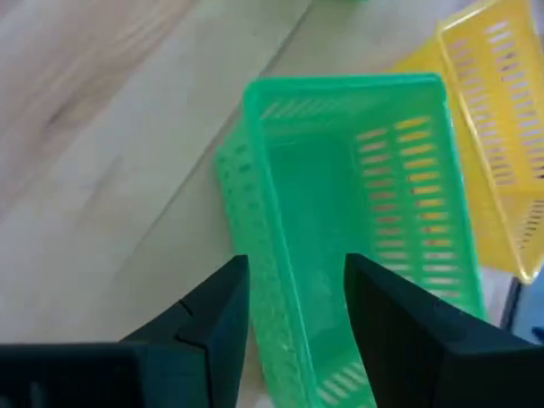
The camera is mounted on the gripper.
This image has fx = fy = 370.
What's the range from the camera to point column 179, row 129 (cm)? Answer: 16.3cm.
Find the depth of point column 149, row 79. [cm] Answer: I'd say 15.7cm.
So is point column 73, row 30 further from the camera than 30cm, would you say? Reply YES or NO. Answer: NO
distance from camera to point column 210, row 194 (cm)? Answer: Roughly 16.9cm.
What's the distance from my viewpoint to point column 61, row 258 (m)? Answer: 0.134m, roughly.
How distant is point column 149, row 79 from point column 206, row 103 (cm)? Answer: It comes to 2.8cm.
